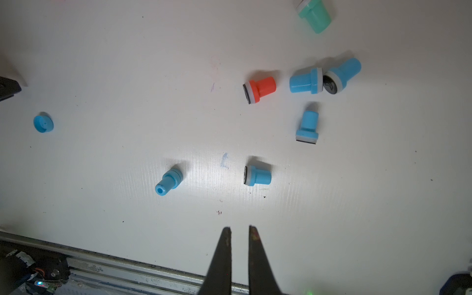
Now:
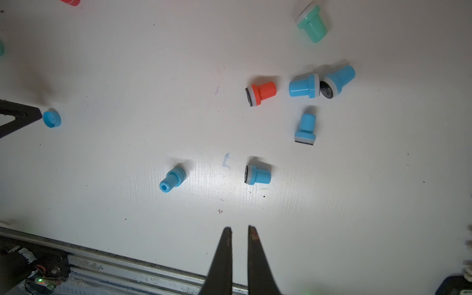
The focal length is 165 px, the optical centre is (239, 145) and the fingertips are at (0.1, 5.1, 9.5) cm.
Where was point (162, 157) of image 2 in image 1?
[157, 157]
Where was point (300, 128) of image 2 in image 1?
[301, 126]
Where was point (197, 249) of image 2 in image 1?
[196, 250]
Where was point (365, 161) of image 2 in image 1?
[370, 159]
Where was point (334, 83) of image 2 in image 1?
[338, 77]
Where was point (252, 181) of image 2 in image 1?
[252, 182]
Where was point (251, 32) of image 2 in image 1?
[248, 23]
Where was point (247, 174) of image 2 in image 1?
[246, 175]
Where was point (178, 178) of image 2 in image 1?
[174, 180]
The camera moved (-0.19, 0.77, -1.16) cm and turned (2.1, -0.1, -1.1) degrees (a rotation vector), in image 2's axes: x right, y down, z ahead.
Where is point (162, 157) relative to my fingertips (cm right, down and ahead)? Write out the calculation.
Same point in image 1: (157, 157)
Lens distortion: small
Without the rotation = (157, 157) rotated by (-2.1, 0.1, 1.1) degrees = (157, 162)
Parallax in x = 157 - 162 = -5 px, too small to triangulate
Depth by eye ≈ 26.8 cm
Right of the camera = (x - centre x) · depth / focal length = (162 - 239) · 26.8 / 165 = -12.5 cm
Down from the camera = (y - centre y) · depth / focal length = (157 - 145) · 26.8 / 165 = 1.9 cm
From the fingertips = (right, down, depth) - fingertips = (-12.5, 1.9, 26.8) - (0.1, 5.1, 9.5) = (-12.6, -3.2, 17.3) cm
Would closing now pinch that exact spot? no
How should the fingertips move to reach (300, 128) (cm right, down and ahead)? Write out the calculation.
Same point in image 1: (301, 126)
Lens distortion: small
Without the rotation = (301, 126) rotated by (-2.1, 0.1, 1.1) degrees = (301, 133)
Parallax in y = 133 - 128 = 5 px, too small to triangulate
Depth by eye ≈ 21.3 cm
Right of the camera ≈ 7.8 cm
Down from the camera ≈ -2.0 cm
From the fingertips = (right, down, depth) - fingertips = (7.8, -2.0, 21.3) - (0.1, 5.1, 9.5) = (7.7, -7.1, 11.8) cm
Would closing now pinch that exact spot? no
